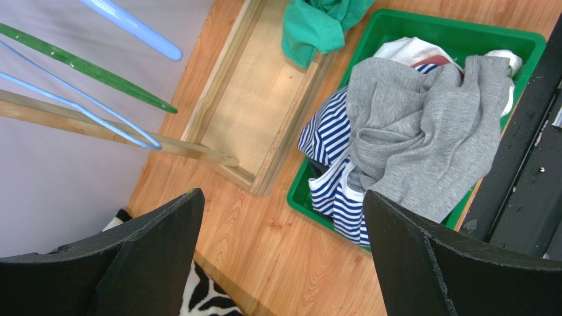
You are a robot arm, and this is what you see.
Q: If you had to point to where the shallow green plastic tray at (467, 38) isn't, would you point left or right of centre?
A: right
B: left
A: B: left
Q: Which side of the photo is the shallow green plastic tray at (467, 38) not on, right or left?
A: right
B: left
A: B: left
